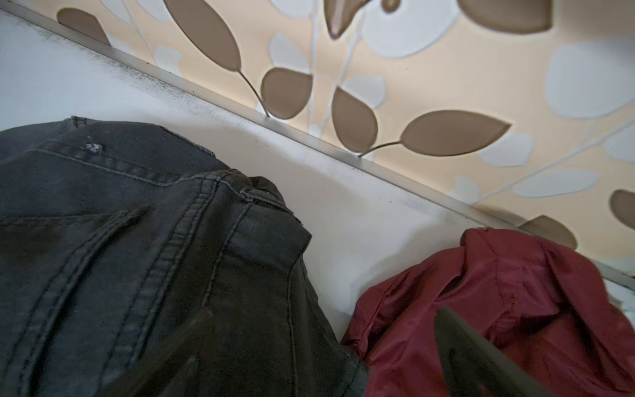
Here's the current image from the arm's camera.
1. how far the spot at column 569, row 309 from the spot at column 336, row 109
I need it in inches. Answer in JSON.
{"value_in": 13.1}
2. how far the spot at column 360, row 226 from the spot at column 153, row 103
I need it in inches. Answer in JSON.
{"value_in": 13.1}
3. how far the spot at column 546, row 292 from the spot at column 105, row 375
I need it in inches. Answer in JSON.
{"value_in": 14.2}
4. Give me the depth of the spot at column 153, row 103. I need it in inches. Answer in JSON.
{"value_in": 12.4}
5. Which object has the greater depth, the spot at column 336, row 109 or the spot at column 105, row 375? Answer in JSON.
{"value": "spot at column 336, row 109"}
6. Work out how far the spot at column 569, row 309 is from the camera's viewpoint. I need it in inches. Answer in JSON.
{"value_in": 9.1}
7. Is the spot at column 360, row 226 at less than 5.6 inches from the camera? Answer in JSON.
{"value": false}
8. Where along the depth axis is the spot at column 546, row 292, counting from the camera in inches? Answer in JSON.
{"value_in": 9.4}
